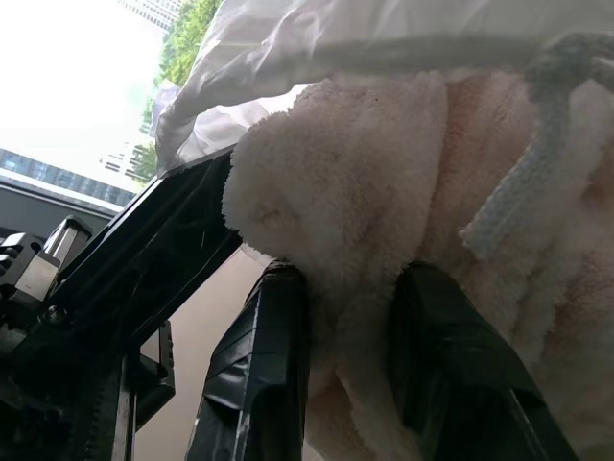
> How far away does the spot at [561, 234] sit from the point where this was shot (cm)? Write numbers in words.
Eight centimetres
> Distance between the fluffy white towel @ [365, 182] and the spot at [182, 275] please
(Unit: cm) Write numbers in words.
Five centimetres
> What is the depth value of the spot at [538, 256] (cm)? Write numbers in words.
Eight centimetres
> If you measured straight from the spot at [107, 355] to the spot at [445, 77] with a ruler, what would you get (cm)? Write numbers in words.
Eleven centimetres
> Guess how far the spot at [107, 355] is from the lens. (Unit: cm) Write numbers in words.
Ten centimetres
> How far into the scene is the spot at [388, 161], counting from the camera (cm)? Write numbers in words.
Seven centimetres
